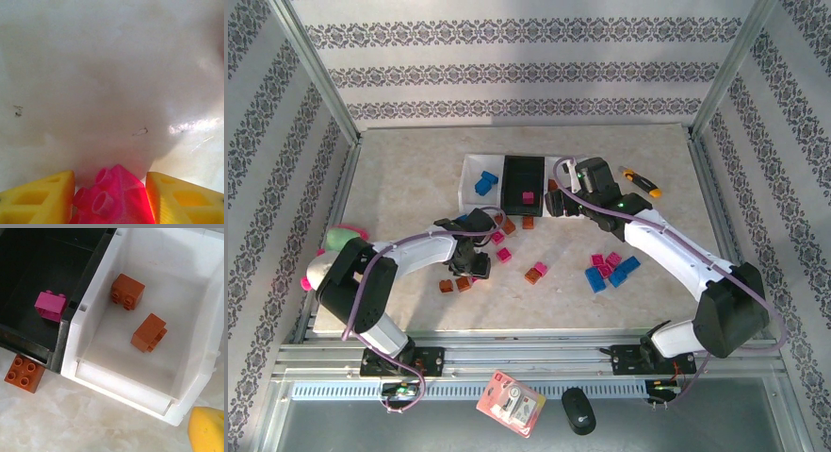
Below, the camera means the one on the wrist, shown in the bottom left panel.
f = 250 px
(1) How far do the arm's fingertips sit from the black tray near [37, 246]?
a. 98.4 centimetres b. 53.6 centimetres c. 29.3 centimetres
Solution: c
